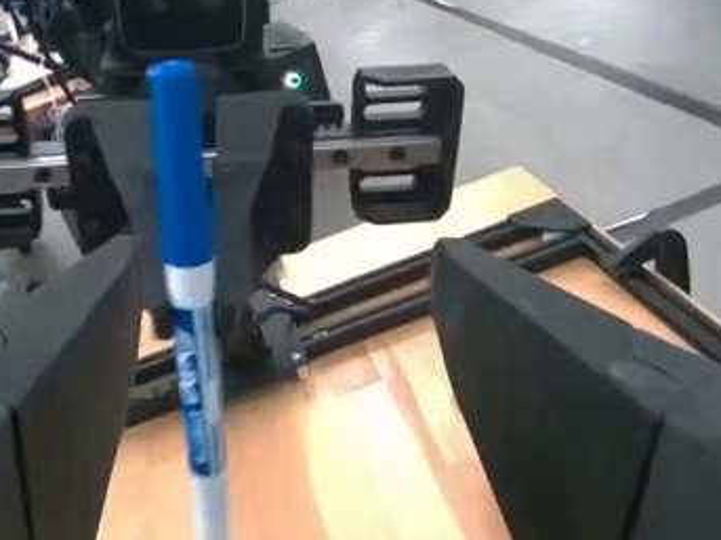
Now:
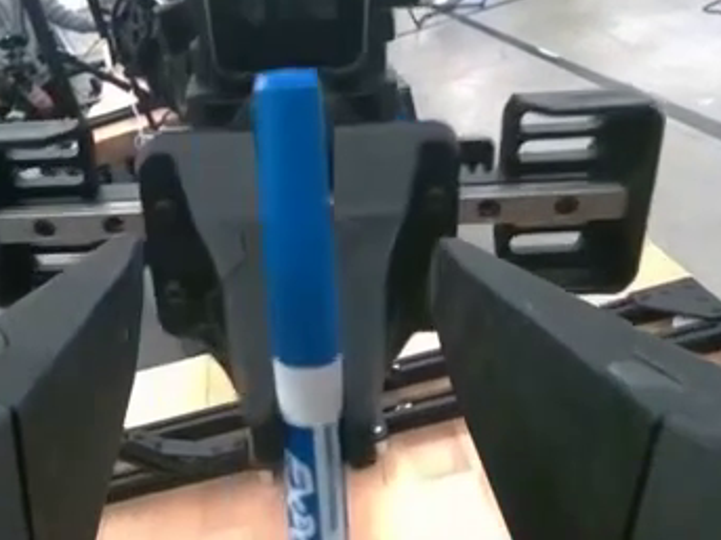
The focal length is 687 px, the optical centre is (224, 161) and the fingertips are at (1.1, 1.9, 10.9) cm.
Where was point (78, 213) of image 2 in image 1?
[13, 166]
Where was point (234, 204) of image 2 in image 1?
[141, 156]
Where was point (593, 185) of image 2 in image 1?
[418, 138]
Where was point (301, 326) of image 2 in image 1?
[186, 245]
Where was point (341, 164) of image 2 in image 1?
[222, 126]
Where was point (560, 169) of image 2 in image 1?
[396, 125]
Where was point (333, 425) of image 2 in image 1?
[206, 308]
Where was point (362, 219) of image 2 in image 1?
[237, 166]
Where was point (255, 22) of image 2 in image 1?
[155, 11]
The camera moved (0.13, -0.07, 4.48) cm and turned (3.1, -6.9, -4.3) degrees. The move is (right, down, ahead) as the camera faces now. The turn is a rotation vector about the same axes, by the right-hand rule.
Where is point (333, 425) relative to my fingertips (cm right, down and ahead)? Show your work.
Match in image 1: (206, 308)
Lens distortion: small
Without the rotation = (206, 308) rotated by (-3.1, 6.9, 4.3) degrees = (277, 349)
Disparity in y = 349 − 425 = -76 px
Pixels from centre = 349 − 161 = 188 px
Depth = (focal length × move down − pixels from centre × move ahead) / disparity = (687 × (-0.07) − 188 × 4.48) / (-76) = (-48.09 − 842.24) / (-76) = -890.33 / (-76) = 11.7 cm
Right of the camera = (x − centre x) × depth / focal length = (333 − 224) × 11.7 / 687 = 1.9 cm
Down from the camera = (y − centre y) × depth / focal length = (425 − 161) × 11.7 / 687 = 4.5 cm
Offset = (right, down, depth) − fingertips = (1.9, 4.5, 11.7) − (1.1, 1.9, 10.9) = (0.8, 2.6, 0.8) cm
If I closed now, would that point be between the fingertips? no
